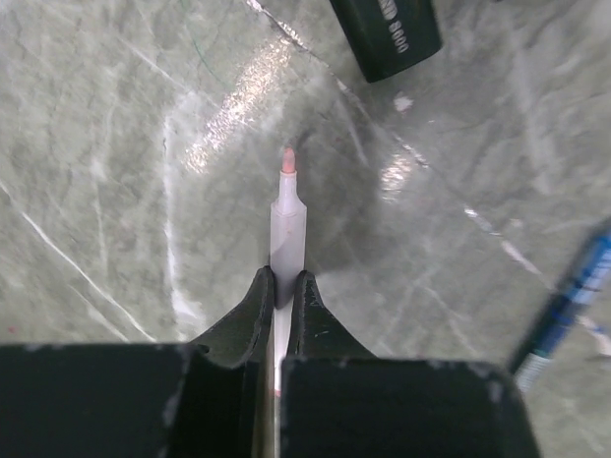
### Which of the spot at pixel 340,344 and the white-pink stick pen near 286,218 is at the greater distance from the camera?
the white-pink stick pen near 286,218

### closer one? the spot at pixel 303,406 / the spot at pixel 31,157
the spot at pixel 303,406

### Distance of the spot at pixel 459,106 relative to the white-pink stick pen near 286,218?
6.7 cm

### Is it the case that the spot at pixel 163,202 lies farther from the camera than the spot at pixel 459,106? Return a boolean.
true

